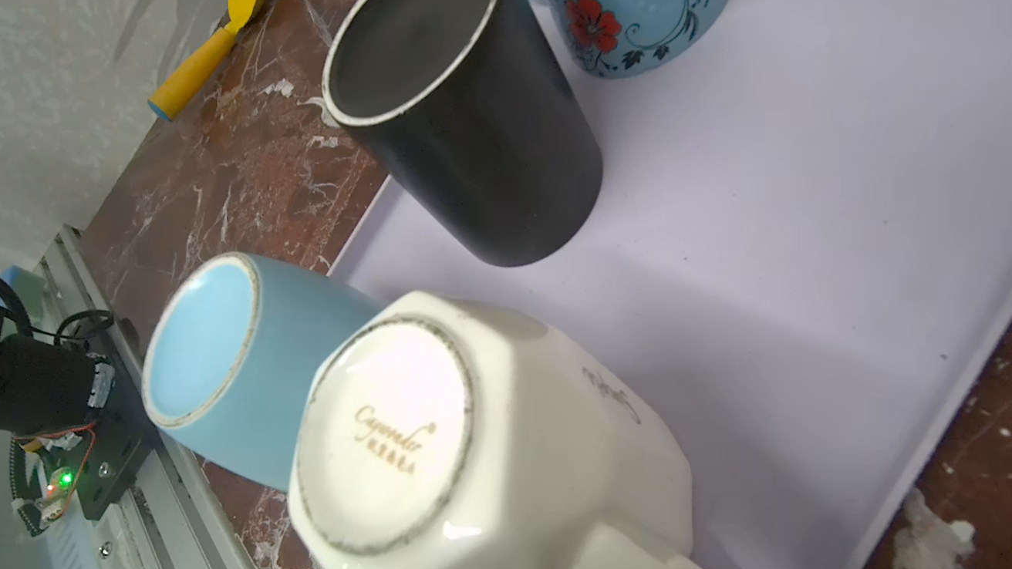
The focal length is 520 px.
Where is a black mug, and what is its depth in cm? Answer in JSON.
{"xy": [443, 81], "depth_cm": 16.2}
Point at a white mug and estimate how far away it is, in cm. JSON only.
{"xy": [490, 505], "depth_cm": 9.3}
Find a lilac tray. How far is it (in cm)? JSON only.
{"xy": [855, 164], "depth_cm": 18.6}
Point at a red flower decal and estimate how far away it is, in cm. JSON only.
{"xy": [592, 23], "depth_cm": 23.2}
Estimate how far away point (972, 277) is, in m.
0.16
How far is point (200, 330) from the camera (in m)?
0.17
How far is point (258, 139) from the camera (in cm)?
43.6
